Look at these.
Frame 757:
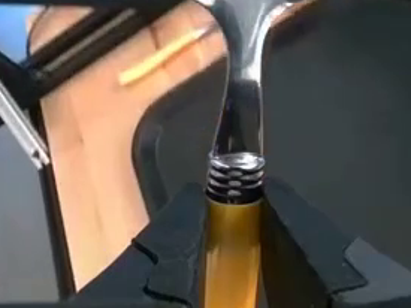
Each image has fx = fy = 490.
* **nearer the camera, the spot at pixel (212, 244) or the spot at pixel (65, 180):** The spot at pixel (212, 244).
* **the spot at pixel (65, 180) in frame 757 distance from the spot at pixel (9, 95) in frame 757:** 14.1 cm.
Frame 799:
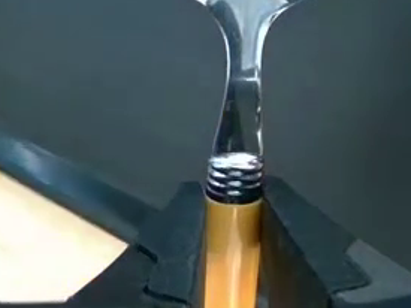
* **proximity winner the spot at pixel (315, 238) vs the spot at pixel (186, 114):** The spot at pixel (315, 238).
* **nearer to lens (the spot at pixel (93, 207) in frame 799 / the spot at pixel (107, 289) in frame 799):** The spot at pixel (107, 289) in frame 799.
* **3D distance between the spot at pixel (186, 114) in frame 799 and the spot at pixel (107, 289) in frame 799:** 23.2 cm.
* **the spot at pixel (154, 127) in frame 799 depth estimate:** 30.1 cm.
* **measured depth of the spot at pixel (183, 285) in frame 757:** 6.3 cm.
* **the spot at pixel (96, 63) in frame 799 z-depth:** 31.2 cm.
